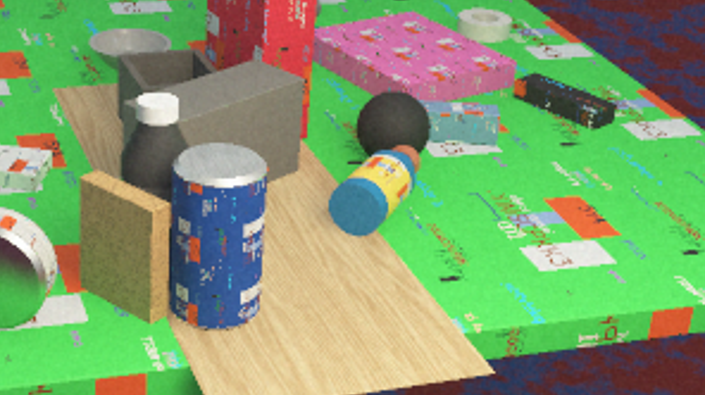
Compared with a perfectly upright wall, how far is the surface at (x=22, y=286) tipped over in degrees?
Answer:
0 deg.
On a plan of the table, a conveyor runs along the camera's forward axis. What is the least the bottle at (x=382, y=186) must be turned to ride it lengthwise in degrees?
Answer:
21 deg.
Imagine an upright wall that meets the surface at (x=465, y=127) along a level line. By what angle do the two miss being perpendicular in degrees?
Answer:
89 deg.
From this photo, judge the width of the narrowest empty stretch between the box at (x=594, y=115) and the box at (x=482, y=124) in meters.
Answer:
0.090 meters.
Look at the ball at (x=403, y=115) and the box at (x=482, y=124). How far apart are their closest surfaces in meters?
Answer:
0.020 meters.
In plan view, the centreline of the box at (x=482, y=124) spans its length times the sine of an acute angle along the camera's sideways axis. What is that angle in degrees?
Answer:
87 deg.
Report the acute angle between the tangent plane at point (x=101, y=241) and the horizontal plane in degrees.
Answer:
90 deg.
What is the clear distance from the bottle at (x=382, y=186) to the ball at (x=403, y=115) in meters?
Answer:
0.009 meters.
